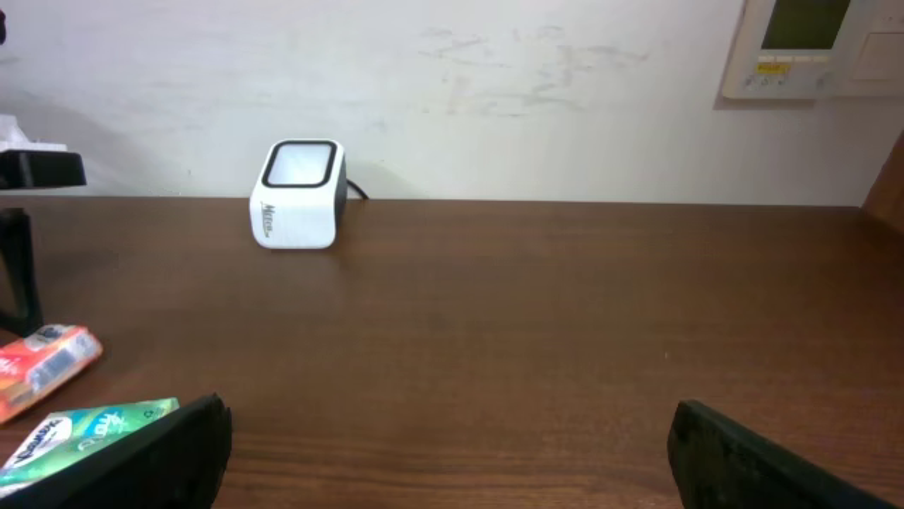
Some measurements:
**Are my finger tips less than 16 cm off from the red snack bag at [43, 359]?**
No.

